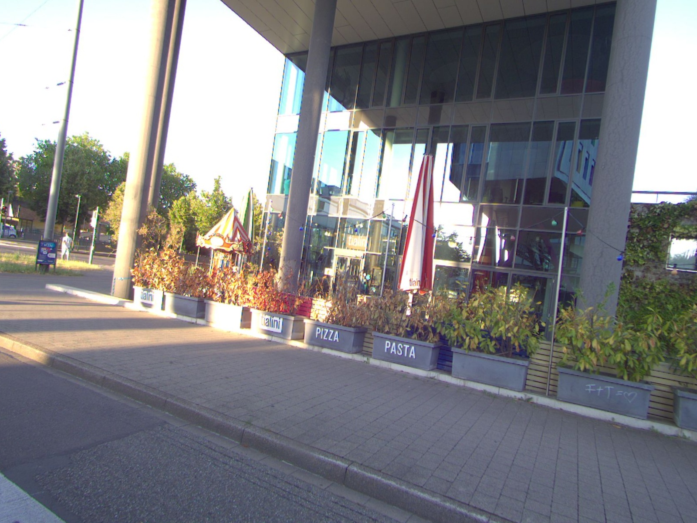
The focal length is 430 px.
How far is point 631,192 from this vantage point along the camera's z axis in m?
7.50

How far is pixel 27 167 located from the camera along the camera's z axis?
5963cm

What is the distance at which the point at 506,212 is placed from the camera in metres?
14.6

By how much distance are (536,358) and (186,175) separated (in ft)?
263

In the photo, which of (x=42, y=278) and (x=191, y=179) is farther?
(x=191, y=179)

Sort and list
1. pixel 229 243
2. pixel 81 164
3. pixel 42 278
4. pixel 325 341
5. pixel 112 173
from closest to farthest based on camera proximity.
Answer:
1. pixel 325 341
2. pixel 229 243
3. pixel 42 278
4. pixel 81 164
5. pixel 112 173

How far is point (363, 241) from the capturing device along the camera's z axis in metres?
17.3

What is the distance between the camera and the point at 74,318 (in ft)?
25.3

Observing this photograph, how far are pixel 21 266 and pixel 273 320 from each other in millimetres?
15294

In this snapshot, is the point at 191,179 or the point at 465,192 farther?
the point at 191,179

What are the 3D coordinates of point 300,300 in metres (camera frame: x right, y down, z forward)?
(-0.91, 0.72, 8.03)

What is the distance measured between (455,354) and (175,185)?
74096 mm

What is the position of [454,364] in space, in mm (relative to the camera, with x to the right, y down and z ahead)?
(1658, 1555, 6785)

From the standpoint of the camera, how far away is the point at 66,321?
7287mm

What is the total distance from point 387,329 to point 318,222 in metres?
13.7

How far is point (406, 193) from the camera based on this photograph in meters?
16.2

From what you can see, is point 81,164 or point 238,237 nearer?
point 238,237

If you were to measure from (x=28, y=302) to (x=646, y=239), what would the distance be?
20.0 meters

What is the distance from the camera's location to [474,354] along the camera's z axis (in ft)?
20.1

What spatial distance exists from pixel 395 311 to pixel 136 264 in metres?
7.86

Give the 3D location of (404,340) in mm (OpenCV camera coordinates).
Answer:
(861, 1170, 6653)

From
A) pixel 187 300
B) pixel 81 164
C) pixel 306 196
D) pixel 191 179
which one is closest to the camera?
pixel 187 300

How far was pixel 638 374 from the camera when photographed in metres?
5.44
